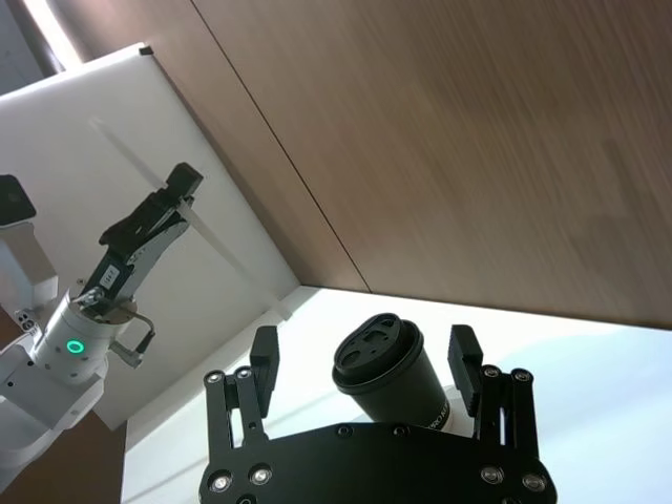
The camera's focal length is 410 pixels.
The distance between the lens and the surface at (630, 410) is 30.2 cm.
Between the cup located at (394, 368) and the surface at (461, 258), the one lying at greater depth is the surface at (461, 258).
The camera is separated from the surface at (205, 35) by 64.6 cm.
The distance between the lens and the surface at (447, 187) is 44.5 cm.
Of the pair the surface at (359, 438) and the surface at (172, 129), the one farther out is the surface at (172, 129).
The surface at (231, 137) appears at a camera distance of 80.9 cm.
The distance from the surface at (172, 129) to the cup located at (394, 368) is 74.3 cm.
